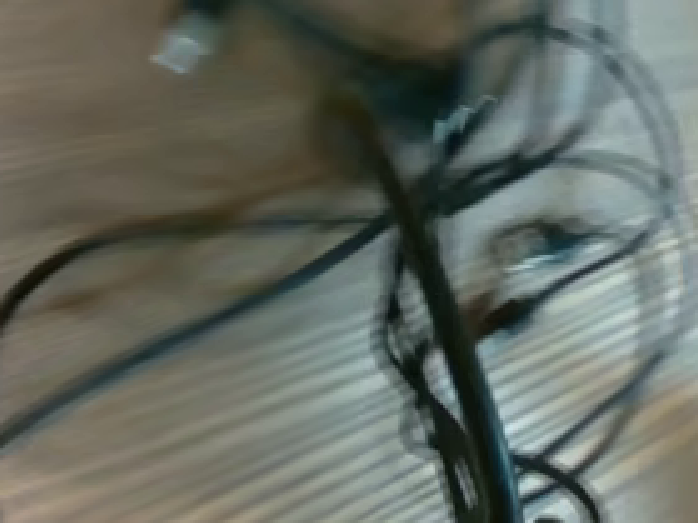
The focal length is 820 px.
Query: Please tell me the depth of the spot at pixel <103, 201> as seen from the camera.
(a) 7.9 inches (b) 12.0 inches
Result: (a)
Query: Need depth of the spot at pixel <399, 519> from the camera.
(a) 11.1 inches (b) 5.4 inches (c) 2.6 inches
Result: (a)
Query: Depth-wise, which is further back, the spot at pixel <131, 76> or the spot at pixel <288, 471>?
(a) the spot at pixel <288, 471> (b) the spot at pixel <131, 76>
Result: (a)
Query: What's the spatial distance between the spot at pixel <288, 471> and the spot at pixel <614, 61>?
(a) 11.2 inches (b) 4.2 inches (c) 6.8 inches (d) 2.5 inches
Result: (c)
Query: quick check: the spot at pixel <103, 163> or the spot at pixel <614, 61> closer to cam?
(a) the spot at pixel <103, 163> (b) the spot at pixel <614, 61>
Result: (a)
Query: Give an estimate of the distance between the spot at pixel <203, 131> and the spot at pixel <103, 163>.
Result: 0.9 inches.
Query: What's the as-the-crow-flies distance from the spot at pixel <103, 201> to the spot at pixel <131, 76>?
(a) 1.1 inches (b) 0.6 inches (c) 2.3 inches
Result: (a)
